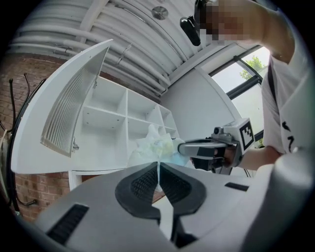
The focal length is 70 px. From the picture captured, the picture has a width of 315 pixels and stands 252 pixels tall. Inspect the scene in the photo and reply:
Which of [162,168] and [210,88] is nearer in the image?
[162,168]

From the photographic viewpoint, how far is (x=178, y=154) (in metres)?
0.159

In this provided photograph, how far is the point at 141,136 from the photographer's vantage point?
81.8cm

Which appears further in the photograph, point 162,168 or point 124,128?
point 124,128

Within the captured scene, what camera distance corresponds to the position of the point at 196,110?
45.32 inches

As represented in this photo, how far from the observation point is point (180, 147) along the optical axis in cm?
15.8

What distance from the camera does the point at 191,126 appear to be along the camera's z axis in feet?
3.817

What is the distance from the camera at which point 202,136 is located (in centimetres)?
102.1

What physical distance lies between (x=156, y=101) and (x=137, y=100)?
3.127ft

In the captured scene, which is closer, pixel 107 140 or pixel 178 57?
pixel 107 140

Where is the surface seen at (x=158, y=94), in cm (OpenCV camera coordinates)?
(3.3, -78.0, 177.7)

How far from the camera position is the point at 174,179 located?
0.073 metres

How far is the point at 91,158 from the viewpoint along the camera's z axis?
1.324 feet

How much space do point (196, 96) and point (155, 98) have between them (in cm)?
90.8

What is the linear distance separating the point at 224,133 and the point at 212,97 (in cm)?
118.3

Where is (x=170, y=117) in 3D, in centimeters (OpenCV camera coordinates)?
(18.9, -12.1, 109.9)

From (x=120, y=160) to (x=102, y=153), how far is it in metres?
0.167
